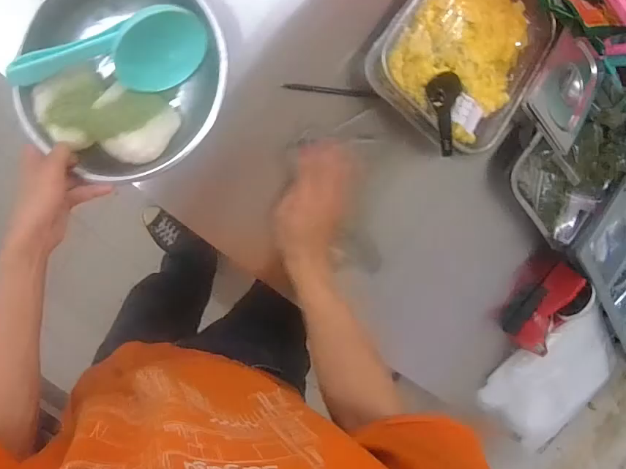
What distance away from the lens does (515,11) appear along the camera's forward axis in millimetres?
556

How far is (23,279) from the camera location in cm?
32.7

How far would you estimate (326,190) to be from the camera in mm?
541

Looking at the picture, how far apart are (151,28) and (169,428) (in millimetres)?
345

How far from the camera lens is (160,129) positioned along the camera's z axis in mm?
415

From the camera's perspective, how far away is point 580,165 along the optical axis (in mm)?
654

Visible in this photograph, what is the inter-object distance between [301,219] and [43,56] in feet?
1.121

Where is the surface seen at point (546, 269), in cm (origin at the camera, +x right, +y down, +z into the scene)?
(42.1, 7.5, 72.9)

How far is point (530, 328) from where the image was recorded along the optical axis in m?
0.701

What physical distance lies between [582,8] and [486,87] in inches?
8.51

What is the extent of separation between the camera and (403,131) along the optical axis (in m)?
0.616

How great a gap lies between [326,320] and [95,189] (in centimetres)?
28.0

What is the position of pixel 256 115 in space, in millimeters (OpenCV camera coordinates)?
(-188, -399, 1459)

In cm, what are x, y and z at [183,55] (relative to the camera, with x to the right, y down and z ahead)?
(-12.8, -17.7, 40.8)

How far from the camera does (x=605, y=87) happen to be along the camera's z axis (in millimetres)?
605

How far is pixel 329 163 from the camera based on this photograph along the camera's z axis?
1.777 feet
